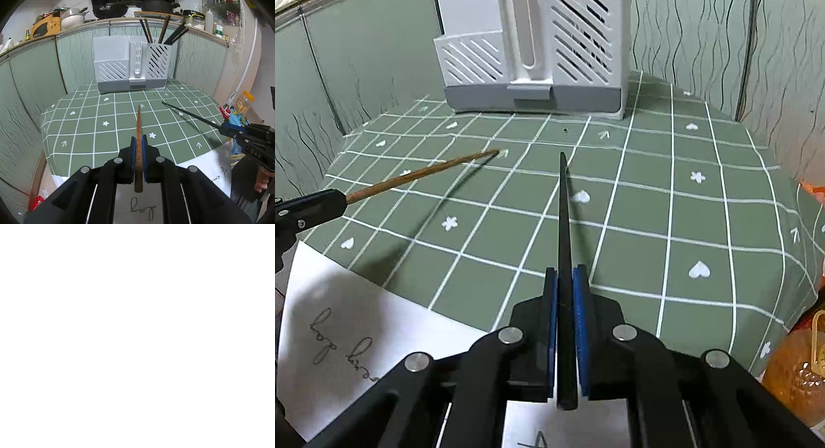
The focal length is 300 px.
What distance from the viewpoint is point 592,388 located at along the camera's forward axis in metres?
0.068

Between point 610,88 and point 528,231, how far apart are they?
7.48 inches

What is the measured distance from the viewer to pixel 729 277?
0.572 feet

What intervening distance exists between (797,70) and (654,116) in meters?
0.411

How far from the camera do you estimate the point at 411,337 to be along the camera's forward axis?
0.567 feet

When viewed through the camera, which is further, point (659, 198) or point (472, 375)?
point (659, 198)

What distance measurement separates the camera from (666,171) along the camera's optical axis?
0.834 feet

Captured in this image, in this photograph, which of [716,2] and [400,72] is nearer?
[716,2]

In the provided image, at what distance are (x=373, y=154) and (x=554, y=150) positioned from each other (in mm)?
245

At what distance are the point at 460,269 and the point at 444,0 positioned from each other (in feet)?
1.094

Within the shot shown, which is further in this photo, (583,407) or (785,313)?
(785,313)

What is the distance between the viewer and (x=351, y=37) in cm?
55.7

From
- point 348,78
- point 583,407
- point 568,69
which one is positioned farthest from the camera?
point 348,78

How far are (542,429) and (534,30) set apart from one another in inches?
13.75

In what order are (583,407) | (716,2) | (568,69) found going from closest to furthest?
1. (583,407)
2. (568,69)
3. (716,2)

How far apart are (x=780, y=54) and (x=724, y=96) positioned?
0.170m

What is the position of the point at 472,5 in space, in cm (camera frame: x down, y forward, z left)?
(-26.1, 28.2, 9.6)

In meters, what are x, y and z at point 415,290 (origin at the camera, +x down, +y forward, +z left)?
(0.049, 0.198, 0.097)

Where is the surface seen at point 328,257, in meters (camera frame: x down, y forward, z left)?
(0.036, 0.227, 0.210)

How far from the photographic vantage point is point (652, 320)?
16.6 centimetres

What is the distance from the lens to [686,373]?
2.69 inches

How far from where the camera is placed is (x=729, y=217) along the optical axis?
20.9 cm

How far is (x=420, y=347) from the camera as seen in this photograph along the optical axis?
0.168 metres
